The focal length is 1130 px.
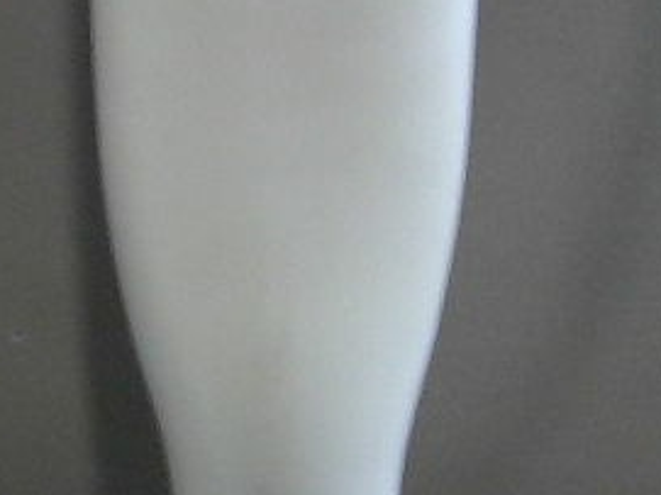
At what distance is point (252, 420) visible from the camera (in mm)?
149

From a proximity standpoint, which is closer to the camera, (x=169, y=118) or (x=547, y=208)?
(x=169, y=118)

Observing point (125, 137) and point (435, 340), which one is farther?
point (435, 340)

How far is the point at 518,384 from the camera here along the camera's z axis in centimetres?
26.5

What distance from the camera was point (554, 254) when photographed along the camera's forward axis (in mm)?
257

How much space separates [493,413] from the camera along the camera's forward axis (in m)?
0.267

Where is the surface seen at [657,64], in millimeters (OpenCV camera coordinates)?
(68, -39, 247)

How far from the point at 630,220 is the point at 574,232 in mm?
12

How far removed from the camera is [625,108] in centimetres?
24.9

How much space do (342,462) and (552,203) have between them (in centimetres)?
11.6

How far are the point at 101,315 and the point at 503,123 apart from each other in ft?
0.313

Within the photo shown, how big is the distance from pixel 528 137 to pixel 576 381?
5.8 cm

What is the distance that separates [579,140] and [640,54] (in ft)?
0.071

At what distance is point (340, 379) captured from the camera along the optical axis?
151 millimetres

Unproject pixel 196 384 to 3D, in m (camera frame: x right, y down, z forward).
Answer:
(-0.018, 0.018, 0.150)

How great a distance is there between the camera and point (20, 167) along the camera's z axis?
0.229m

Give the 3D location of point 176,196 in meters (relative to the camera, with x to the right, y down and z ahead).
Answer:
(-0.020, -0.007, 0.146)

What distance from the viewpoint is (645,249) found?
0.853ft

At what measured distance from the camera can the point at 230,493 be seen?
0.152 metres
